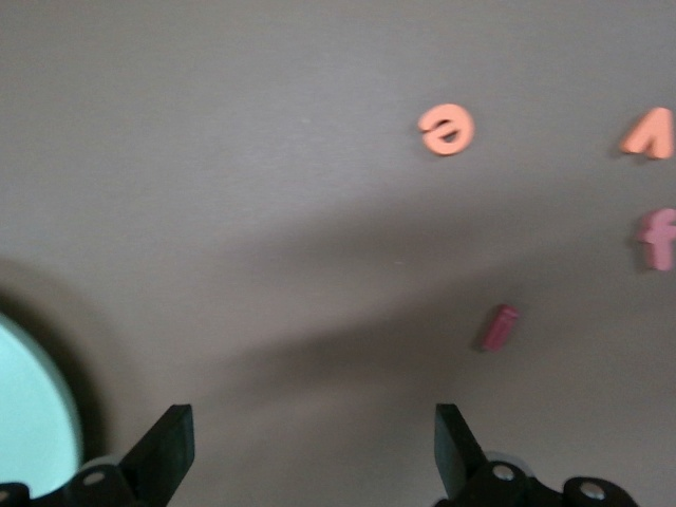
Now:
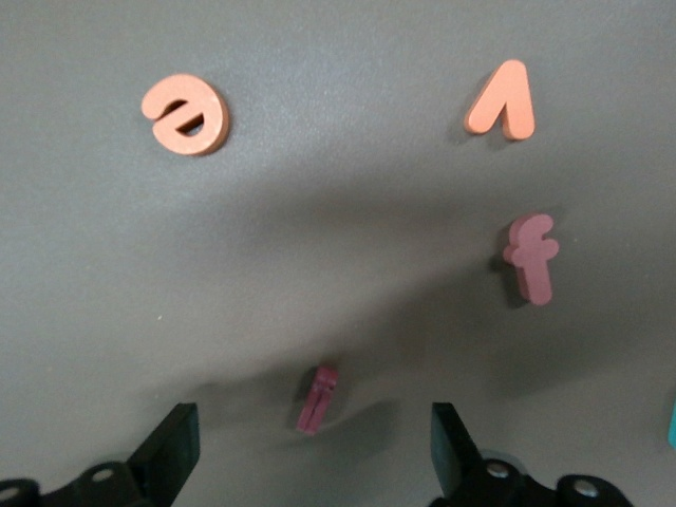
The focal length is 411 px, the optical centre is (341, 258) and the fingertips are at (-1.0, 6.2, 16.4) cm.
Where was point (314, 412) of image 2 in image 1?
[499, 335]
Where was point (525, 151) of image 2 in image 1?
[662, 167]
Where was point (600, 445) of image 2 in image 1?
out of view
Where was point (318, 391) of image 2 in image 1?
[504, 320]
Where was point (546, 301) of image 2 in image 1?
[667, 268]
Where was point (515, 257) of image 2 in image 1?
[648, 236]
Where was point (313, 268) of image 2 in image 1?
[507, 235]
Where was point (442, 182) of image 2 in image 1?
[600, 183]
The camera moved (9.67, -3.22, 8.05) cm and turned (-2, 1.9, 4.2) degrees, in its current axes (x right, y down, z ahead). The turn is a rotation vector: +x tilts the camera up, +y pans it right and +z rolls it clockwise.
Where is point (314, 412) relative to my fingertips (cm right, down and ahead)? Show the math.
Same point in image 1: (499, 335)
Lens distortion: small
Corrected for the turn = (499, 335) rotated by (2, -1.9, -4.2) degrees = (487, 308)
Shift in x = 487 - 314 = 173 px
Pixels from centre = 487 - 341 = 146 px
Depth = (focal length * move right - pixels from centre * move ahead) / shift = (411 * 9.67 - 146 * 8.05) / 173 = (3974.37 - 1175.3) / 173 = 2799.07 / 173 = 16.2 cm
Right of the camera = (x - centre x) * depth / focal length = (314 - 341) * 16.2 / 411 = -1.1 cm
Down from the camera = (y - centre y) * depth / focal length = (412 - 258) * 16.2 / 411 = 6.1 cm
From the fingertips = (right, down, depth) - fingertips = (-1.1, 6.1, 16.2) - (-1.0, 6.2, 16.4) = (-0.1, -0.1, -0.2) cm
Between the fingers? yes
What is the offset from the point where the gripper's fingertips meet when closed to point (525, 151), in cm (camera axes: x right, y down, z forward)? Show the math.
Same point in image 1: (662, 167)
Lens distortion: small
Corrected for the turn = (662, 167) rotated by (2, -1.9, -4.2) degrees = (636, 132)
Shift in x = 636 - 525 = 111 px
Pixels from centre = 636 - 341 = 295 px
Depth = (focal length * move right - pixels from centre * move ahead) / shift = (411 * 9.67 - 295 * 8.05) / 111 = (3974.37 - 2374.75) / 111 = 1599.62 / 111 = 14.4 cm
Right of the camera = (x - centre x) * depth / focal length = (525 - 341) * 14.4 / 411 = 6.4 cm
Down from the camera = (y - centre y) * depth / focal length = (151 - 258) * 14.4 / 411 = -3.7 cm
From the fingertips = (right, down, depth) - fingertips = (6.4, -3.7, 14.4) - (-1.0, 6.2, 16.4) = (7.4, -9.9, -2.0) cm
Between the fingers? no
